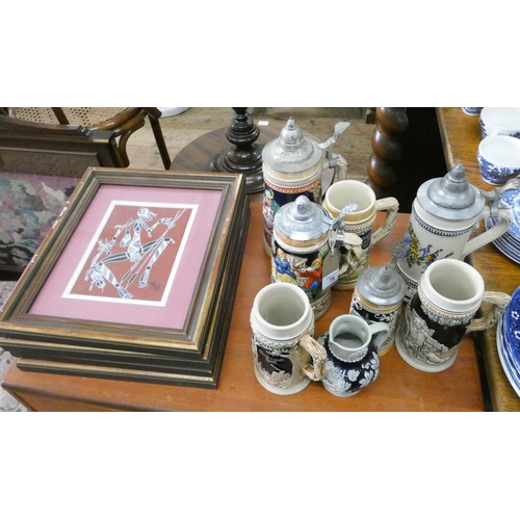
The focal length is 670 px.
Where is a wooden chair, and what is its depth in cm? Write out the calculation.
Location: (102, 122)
Endpoints: (8, 109), (162, 134)
Apparent size = √((162 - 8)² + (134 - 109)²) = 156 px
Actual size ≈ 36.9 cm
Distance = focal length × actual size / apparent size = 670 × 36.9 / 156 = 158.5 cm
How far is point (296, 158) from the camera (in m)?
0.951
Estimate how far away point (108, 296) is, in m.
0.971
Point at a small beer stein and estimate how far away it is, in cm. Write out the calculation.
Location: (311, 251)
Endpoints: (294, 201), (329, 306)
Apparent size = √((329 - 294)² + (306 - 201)²) = 111 px
Actual size ≈ 15.1 cm
Distance = focal length × actual size / apparent size = 670 × 15.1 / 111 = 91.1 cm
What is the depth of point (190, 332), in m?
0.908
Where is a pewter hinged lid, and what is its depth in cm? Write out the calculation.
Location: (451, 196)
Endpoints: (417, 191), (485, 201)
Apparent size = √((485 - 417)² + (201 - 191)²) = 69 px
Actual size ≈ 9.1 cm
Distance = focal length × actual size / apparent size = 670 × 9.1 / 69 = 88.4 cm
